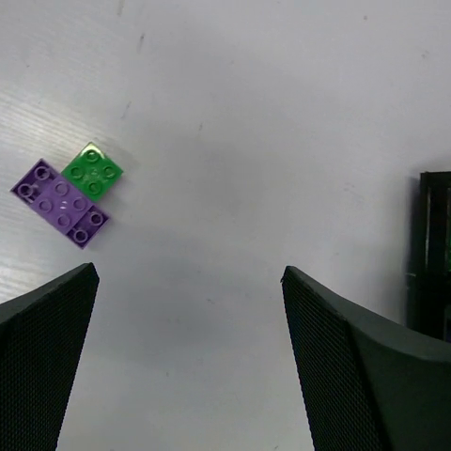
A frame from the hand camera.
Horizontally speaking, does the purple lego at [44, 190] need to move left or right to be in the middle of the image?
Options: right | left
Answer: right
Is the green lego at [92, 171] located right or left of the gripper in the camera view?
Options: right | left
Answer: left
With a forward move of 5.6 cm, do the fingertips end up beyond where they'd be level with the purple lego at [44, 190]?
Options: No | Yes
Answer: No
